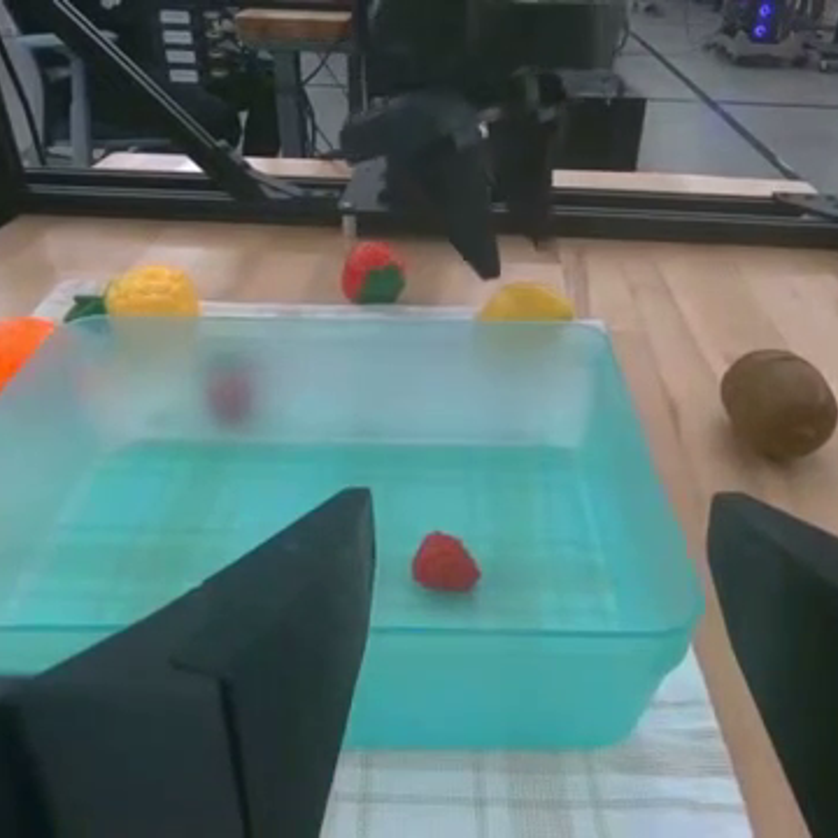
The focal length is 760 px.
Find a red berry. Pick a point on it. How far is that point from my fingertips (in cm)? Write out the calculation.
Where the fingertips would meet: at (532, 546), depth ~ 10.9 cm
Red berry: at (445, 569), depth ~ 29.9 cm
Ahead = object depth - fingertip depth = 29.9 - 10.9 = 19.0 cm
Right of the fingertips ~ -1.6 cm
Down from the fingertips ~ 4.1 cm
Distance = sqrt(ahead**2 + right**2 + down**2) = sqrt(19.0**2 + (-1.6)**2 + 4.1**2) = 19.5 cm
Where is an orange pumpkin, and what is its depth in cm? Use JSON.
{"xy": [10, 338], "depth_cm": 39.5}
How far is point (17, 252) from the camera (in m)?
0.587
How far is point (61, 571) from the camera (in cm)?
31.2
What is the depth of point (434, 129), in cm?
34.8
